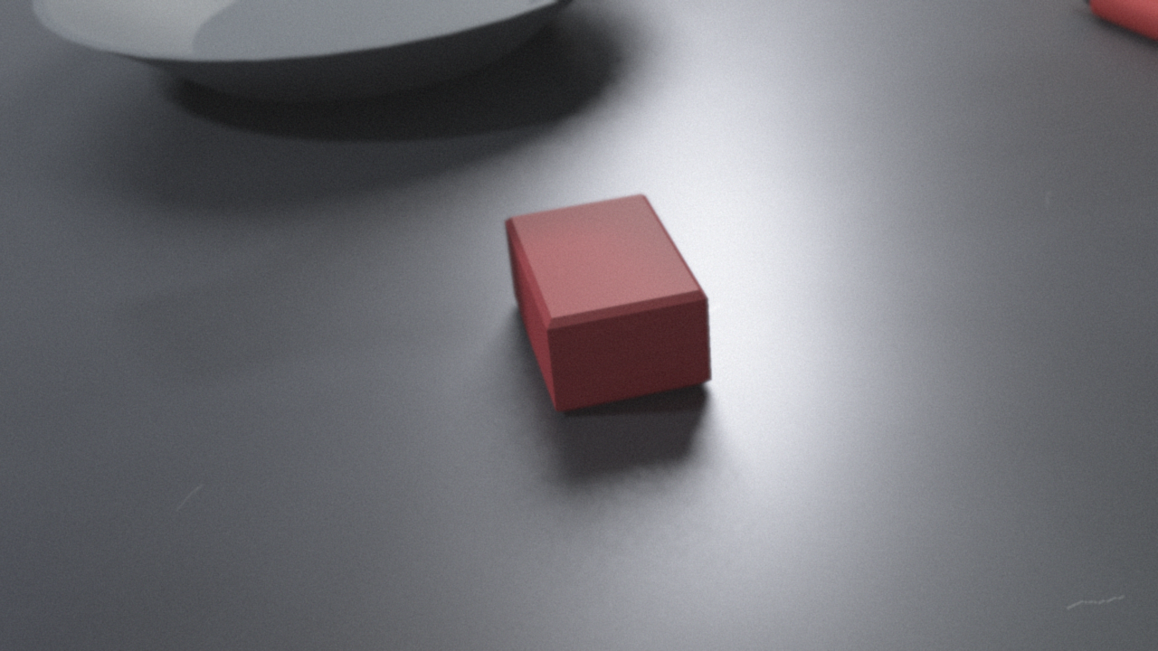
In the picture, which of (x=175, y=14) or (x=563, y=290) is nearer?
(x=563, y=290)

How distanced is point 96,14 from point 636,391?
0.223 m

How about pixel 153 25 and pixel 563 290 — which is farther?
pixel 153 25

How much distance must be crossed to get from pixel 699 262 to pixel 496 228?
0.045 metres

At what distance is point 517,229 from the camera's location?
23.9 centimetres

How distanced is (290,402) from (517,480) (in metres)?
0.047

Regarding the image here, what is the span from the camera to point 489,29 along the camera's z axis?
0.319m

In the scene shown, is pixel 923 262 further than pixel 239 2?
No

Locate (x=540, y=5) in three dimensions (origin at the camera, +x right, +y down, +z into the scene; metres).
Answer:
(-0.009, -0.075, 0.319)

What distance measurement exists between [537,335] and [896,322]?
63 millimetres

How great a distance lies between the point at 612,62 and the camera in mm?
351

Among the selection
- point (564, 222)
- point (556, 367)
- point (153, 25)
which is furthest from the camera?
point (153, 25)

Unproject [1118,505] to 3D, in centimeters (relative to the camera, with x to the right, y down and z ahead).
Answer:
(7.6, 2.5, 19.2)

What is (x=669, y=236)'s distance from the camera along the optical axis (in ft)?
0.767

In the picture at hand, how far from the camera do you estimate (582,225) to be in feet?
0.782

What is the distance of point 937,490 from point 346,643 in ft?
0.284

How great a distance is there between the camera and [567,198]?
288 mm

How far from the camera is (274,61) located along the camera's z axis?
1.007 ft

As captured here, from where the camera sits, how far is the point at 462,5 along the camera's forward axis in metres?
0.387

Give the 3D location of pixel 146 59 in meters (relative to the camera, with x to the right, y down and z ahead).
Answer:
(-0.101, -0.062, 0.318)

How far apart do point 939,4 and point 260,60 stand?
7.11 inches

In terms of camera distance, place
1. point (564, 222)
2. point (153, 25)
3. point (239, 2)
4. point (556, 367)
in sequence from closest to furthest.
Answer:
point (556, 367)
point (564, 222)
point (153, 25)
point (239, 2)

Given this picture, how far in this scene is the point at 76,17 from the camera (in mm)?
357
